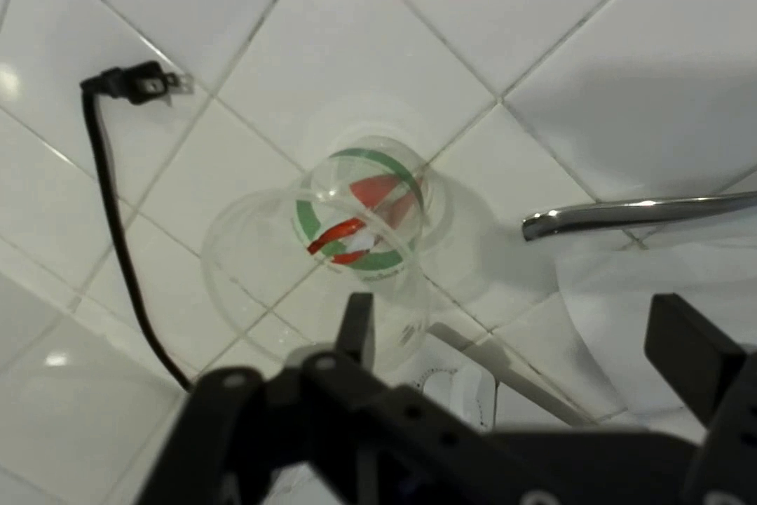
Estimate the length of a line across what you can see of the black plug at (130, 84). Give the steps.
Real span ≈ 5.8 cm
Opposite edges: (85, 93), (184, 75)
Span in pixels = sqrt((184 - 85)^2 + (93 - 75)^2) = 101 px
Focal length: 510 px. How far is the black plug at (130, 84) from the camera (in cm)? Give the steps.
Depth = focal length * real span / span in pixels = 510 * 5.8 / 101 = 29.3 cm
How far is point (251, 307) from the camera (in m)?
0.37
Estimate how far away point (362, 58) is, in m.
0.26
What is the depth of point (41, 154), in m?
0.33
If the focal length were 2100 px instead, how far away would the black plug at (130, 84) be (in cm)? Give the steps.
Depth = focal length * real span / span in pixels = 2100 * 5.8 / 101 = 120.6 cm
